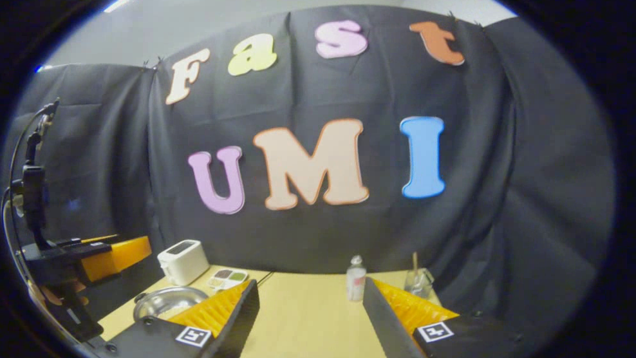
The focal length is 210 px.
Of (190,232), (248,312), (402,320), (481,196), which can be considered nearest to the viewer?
(402,320)

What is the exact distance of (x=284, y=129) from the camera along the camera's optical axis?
71.5 cm

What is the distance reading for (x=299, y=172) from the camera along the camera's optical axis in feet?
2.394

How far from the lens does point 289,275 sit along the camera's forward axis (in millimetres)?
783

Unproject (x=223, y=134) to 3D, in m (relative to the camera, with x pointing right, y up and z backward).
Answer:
(-0.372, 0.207, -0.752)

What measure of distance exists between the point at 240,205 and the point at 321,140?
427mm

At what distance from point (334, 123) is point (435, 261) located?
2.432 feet

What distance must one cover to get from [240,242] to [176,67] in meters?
1.069

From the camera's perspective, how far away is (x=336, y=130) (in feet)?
2.274

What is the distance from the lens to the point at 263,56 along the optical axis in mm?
686

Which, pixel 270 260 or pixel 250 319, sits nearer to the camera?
pixel 250 319

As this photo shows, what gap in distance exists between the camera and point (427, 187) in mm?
678

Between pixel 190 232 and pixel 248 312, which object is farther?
pixel 190 232

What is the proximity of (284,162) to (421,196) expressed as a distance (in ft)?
1.691

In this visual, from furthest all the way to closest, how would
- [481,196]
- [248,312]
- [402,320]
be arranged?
[481,196], [248,312], [402,320]

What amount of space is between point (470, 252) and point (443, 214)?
281mm

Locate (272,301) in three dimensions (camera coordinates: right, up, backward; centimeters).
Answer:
(-15.7, -48.5, -60.0)

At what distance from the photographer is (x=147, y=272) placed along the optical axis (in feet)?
2.244

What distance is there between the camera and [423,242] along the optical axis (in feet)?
2.298

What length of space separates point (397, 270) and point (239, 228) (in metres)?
0.692

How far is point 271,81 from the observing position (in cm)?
69.7

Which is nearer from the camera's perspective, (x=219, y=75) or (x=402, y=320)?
(x=402, y=320)

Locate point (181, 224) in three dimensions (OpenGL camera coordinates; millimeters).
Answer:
(-684, -243, -849)
